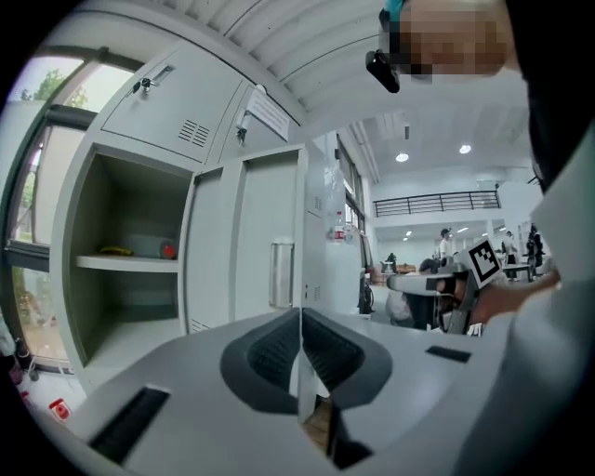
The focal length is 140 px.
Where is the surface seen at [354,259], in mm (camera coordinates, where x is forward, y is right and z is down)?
(1034, 435, 164)

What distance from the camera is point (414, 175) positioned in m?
4.523

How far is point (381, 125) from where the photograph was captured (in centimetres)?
325.5

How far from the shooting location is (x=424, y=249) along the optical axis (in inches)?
181.47

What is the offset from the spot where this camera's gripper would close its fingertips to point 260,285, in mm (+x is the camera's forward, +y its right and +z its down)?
(91, -64, 17)

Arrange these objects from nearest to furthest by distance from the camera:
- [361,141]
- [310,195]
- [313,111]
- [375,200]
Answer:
[310,195] → [313,111] → [361,141] → [375,200]

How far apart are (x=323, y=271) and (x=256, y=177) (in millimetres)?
598

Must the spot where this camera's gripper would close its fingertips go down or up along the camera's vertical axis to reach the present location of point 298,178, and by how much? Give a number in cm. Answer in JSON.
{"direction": "up", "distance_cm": 14.2}

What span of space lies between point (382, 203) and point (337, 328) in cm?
660.6

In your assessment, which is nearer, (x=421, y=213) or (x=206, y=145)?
(x=206, y=145)

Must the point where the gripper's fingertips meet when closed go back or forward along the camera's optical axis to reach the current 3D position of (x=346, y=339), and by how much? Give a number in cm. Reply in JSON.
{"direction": "back", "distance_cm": 4.8}

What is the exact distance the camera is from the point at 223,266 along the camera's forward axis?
212 mm

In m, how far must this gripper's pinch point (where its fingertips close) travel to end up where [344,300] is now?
0.886

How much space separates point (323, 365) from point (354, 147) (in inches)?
208.84

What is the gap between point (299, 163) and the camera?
196mm

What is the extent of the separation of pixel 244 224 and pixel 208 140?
0.884 feet

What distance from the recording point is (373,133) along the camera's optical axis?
11.857 ft

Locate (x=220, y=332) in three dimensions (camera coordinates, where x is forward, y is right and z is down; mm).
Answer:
(66, -45, 54)

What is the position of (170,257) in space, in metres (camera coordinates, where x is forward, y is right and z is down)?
(0.350, -0.400, 0.058)

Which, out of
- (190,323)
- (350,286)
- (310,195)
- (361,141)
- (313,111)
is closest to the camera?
(190,323)

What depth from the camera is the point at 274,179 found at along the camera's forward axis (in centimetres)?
21.1

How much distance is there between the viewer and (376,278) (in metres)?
4.256

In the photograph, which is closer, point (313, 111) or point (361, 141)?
point (313, 111)

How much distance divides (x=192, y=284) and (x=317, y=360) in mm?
271

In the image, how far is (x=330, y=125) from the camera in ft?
4.321

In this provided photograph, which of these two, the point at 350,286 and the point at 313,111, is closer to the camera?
the point at 350,286

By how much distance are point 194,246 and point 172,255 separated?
219 millimetres
